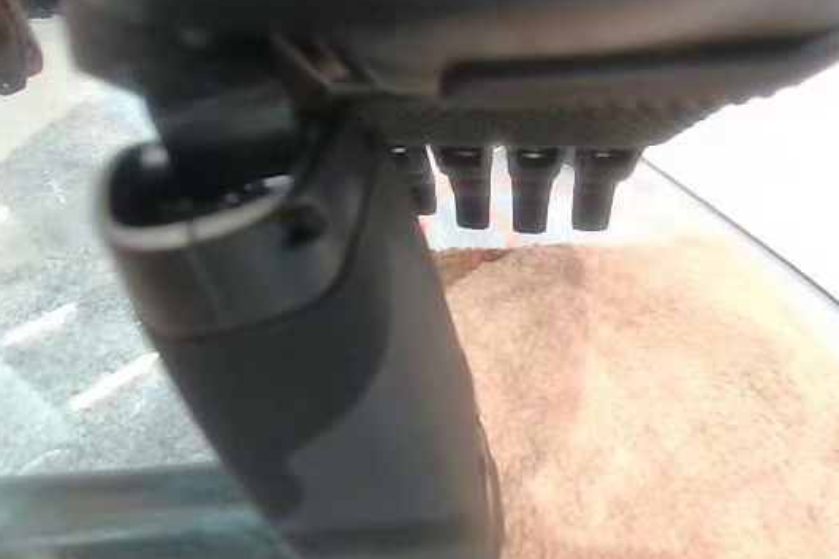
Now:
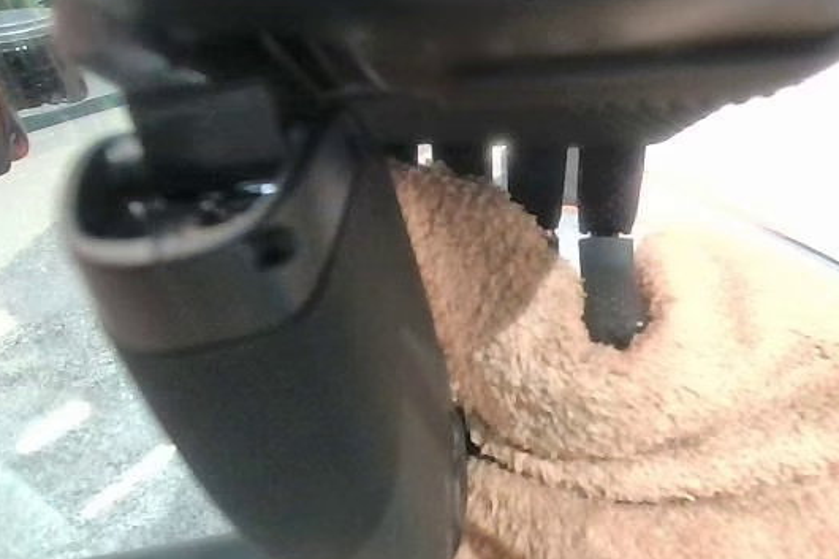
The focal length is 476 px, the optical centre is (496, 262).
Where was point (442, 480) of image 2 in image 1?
moved
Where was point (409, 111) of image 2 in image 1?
on the gripper
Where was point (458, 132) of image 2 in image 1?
on the gripper
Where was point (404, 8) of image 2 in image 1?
on the gripper
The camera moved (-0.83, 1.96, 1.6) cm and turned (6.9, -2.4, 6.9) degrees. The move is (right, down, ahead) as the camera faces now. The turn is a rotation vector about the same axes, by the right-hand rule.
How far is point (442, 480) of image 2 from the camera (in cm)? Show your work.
In image 1: it moved, so can't triangulate
Depth by eye: about 7.7 cm
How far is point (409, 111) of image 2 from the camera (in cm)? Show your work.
In image 1: it moves with the camera, so can't triangulate
Depth by eye: about 6.5 cm
